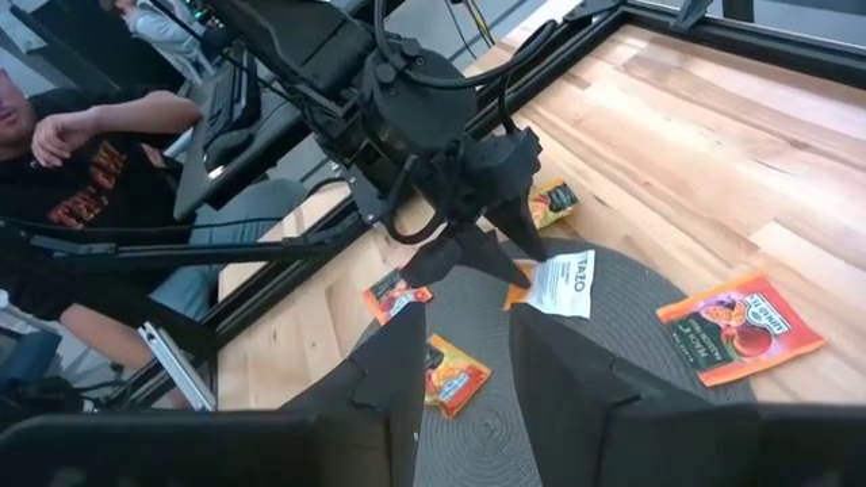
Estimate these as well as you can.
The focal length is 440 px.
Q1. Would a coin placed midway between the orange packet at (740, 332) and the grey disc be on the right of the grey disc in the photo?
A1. Yes.

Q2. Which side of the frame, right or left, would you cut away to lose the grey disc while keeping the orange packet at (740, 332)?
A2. Left.

